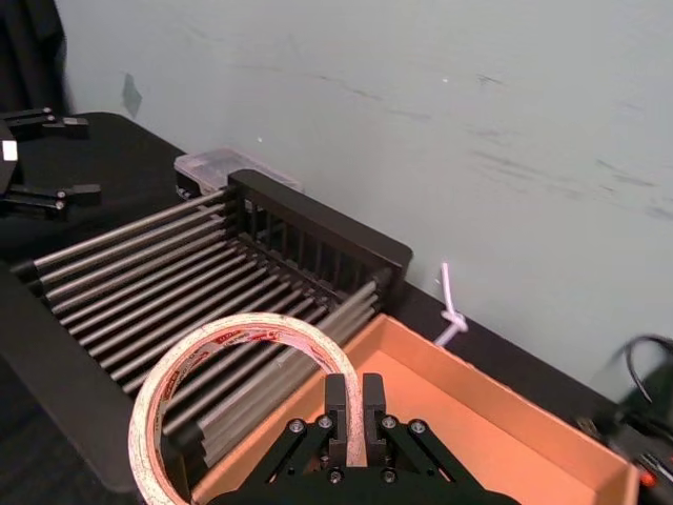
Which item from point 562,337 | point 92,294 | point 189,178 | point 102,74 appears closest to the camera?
point 92,294

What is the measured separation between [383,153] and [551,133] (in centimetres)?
16.1

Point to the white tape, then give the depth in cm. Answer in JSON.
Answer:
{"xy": [243, 329], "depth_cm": 19.4}

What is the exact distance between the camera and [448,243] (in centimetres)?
41.5

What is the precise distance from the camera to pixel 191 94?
611mm

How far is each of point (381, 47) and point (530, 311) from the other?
0.926 feet

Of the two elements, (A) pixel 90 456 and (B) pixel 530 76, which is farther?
(B) pixel 530 76

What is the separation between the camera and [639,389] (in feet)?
1.081

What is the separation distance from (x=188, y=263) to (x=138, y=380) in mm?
144

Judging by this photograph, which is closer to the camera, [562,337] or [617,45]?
[617,45]

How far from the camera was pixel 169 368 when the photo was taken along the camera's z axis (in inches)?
7.04

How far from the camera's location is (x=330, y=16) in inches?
15.88

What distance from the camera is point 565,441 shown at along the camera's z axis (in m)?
0.288

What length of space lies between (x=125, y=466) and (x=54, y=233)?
376 millimetres

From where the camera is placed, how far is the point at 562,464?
0.297 m

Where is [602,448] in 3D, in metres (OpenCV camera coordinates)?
(0.175, 0.127, 0.273)

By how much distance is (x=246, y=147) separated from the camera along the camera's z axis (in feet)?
1.886

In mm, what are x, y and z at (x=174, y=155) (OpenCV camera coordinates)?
(-264, -166, 659)
